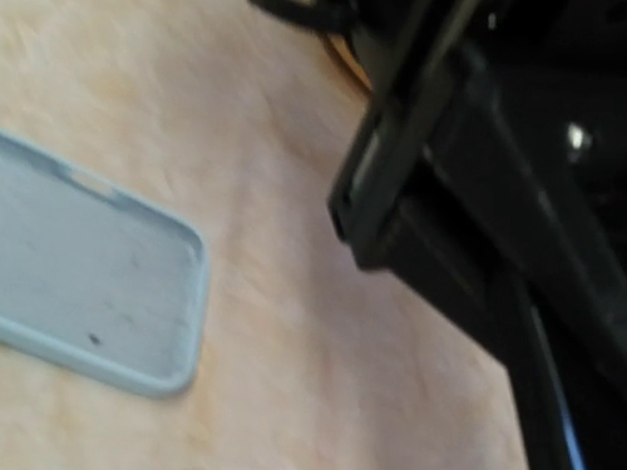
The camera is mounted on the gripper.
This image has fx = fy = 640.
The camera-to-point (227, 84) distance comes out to 35.8 cm.
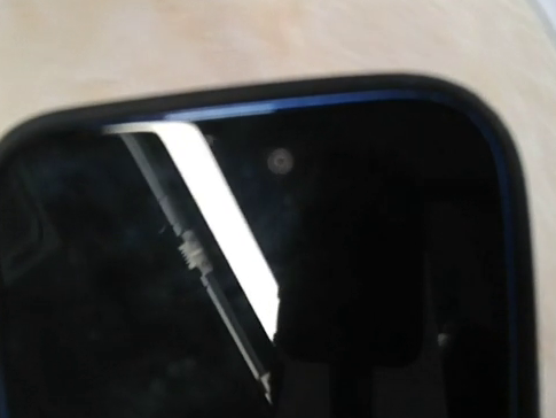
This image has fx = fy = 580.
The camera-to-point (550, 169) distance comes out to 35.4 cm.
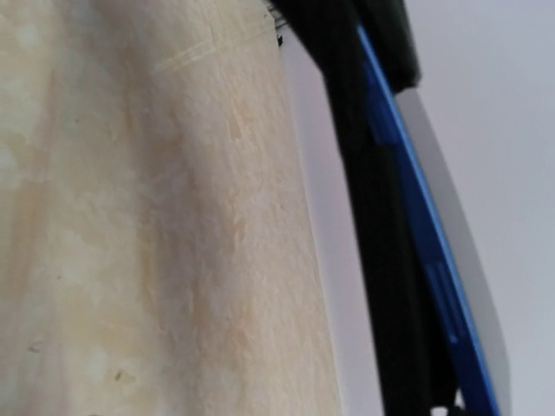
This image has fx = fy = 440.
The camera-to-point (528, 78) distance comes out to 54.9 cm.
